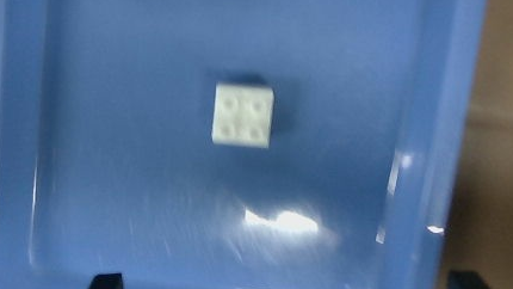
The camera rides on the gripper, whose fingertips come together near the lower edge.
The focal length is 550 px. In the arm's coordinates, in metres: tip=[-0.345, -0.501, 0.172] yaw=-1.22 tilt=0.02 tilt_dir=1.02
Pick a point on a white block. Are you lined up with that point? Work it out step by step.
White block: at (243, 108)
Spot straight below the gripper: (272, 149)
Error right in the image ≈ -0.016 m
Error up in the image ≈ 0.029 m
Image right, in the arm's axes = (cos(yaw), sin(yaw)) = (cos(-1.22), sin(-1.22)) = (0.344, -0.939)
Image up, in the arm's axes = (-sin(yaw), cos(yaw)) = (0.939, 0.344)
Move = error right · image right + error up · image up = -0.016 · (0.344, -0.939) + 0.029 · (0.939, 0.344) = (0.022, 0.025) m
Goal = tip + move = (-0.345, -0.501) + (0.022, 0.025) = (-0.323, -0.476) m
Distance to move = √(0.022² + 0.025²) = 0.033 m
Lined up (within 0.02 m)? 0.033 ≥ 0.02, so no
